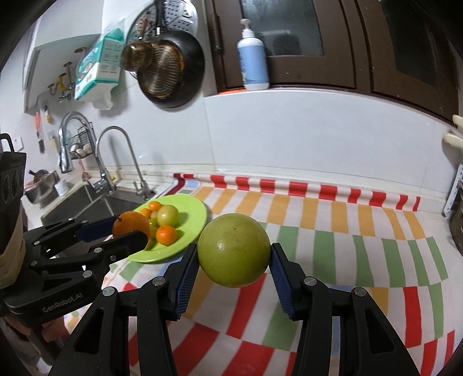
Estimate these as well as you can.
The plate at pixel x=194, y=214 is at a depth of 387 millimetres.
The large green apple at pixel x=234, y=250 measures 45 millimetres across.
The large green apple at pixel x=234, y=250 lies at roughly 93 millimetres from the camera.
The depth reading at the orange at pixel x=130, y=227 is 138 millimetres.
